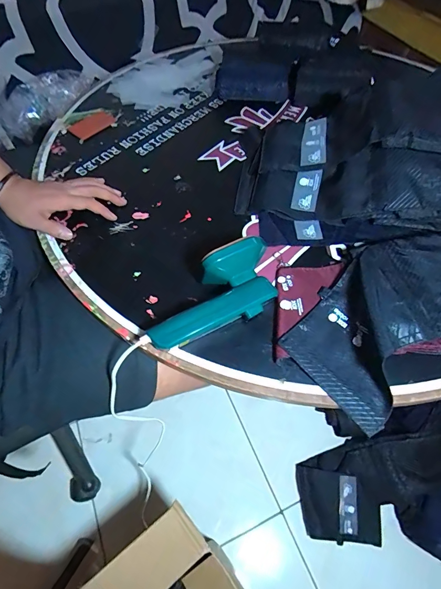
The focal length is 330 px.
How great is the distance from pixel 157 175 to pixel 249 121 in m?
0.250

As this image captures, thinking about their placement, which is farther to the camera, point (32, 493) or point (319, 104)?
point (32, 493)

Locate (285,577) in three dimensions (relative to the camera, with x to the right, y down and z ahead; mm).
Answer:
(143, 618, 727)

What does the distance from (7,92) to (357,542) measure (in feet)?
5.249

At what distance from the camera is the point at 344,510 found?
756 mm

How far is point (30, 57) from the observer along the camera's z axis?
1120 millimetres

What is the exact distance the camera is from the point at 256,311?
41.2 cm

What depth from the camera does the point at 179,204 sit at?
55.2cm

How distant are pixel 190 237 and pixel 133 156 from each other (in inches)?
9.16

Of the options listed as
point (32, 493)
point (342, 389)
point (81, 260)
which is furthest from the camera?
point (32, 493)

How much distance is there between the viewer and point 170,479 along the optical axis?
792 mm

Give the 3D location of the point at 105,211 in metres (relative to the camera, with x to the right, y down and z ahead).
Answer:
(-0.182, -0.131, 0.524)

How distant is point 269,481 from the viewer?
80.8 cm

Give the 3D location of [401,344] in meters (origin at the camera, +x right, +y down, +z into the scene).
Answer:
(0.208, 0.057, 0.381)

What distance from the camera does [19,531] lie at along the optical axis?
73.8 centimetres

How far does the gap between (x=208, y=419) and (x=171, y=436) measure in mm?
99

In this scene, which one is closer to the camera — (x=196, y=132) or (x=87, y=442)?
(x=196, y=132)

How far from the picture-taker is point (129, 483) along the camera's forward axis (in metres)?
0.805

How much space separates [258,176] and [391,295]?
11.45 inches

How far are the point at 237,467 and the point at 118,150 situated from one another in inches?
29.72

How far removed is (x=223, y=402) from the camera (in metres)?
0.863

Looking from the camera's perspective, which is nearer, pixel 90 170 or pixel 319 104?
pixel 90 170

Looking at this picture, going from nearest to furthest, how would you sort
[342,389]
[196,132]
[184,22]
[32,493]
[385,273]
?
[342,389], [385,273], [196,132], [32,493], [184,22]
